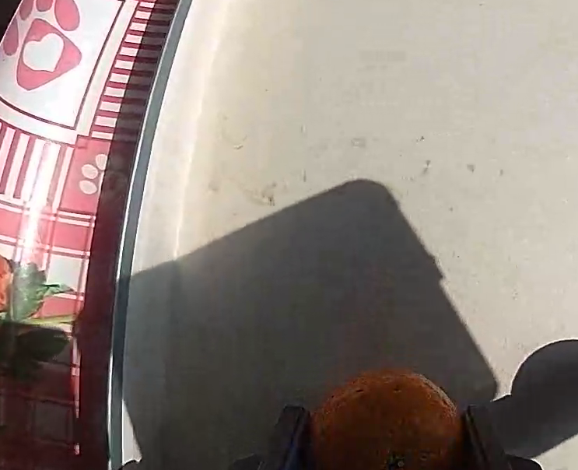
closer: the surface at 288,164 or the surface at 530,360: The surface at 530,360.
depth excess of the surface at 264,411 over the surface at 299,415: 3cm.
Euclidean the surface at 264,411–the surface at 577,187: 13cm.
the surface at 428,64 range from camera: 17cm.
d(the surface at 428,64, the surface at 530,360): 11cm.
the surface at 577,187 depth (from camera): 14cm.
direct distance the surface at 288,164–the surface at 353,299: 5cm.
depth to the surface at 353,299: 15cm.
